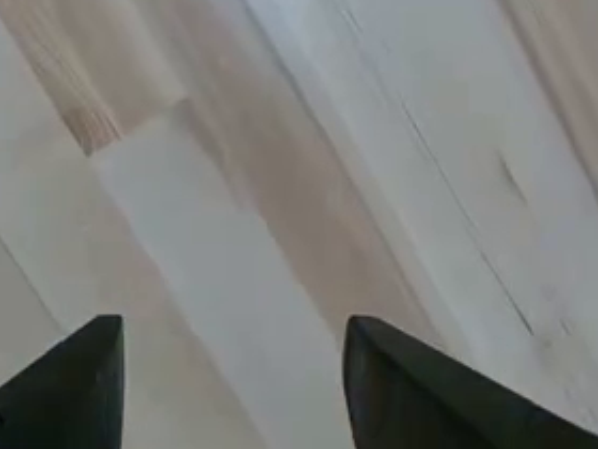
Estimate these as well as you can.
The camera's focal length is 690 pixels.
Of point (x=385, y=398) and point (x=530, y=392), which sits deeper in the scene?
Point (x=530, y=392).
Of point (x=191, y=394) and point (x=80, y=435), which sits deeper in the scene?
Point (x=191, y=394).
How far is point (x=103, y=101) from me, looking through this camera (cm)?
24 cm.
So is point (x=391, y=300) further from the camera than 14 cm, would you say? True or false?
True.
